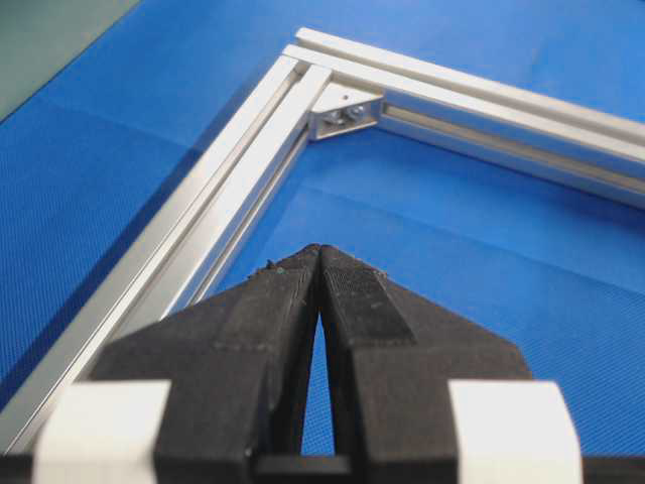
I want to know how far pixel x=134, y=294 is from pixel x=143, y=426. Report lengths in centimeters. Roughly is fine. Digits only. 19
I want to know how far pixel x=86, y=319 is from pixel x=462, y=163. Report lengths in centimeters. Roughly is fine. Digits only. 20
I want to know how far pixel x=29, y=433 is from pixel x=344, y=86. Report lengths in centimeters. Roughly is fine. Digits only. 23
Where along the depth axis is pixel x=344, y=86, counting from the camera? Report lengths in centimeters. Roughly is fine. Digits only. 34
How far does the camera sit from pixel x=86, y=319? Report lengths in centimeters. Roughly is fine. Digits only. 23
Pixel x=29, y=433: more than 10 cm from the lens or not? Yes
